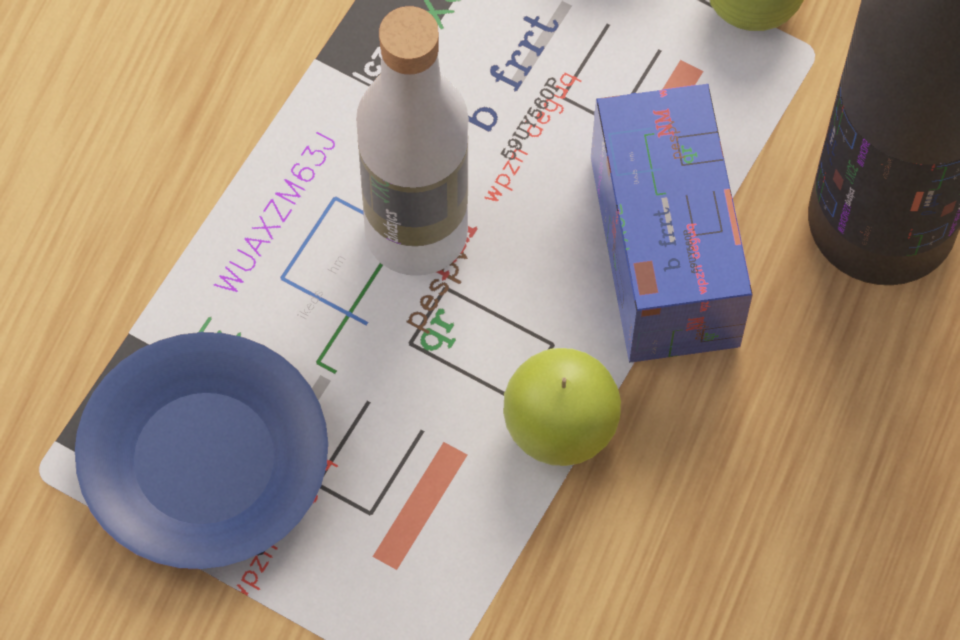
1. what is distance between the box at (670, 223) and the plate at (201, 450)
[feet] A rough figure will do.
1 foot
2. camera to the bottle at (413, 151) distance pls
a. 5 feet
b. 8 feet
a
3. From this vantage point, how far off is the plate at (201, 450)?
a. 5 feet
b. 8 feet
a
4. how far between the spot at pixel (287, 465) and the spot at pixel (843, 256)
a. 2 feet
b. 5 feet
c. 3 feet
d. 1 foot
d
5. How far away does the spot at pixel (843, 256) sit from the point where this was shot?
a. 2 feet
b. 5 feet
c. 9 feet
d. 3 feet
b
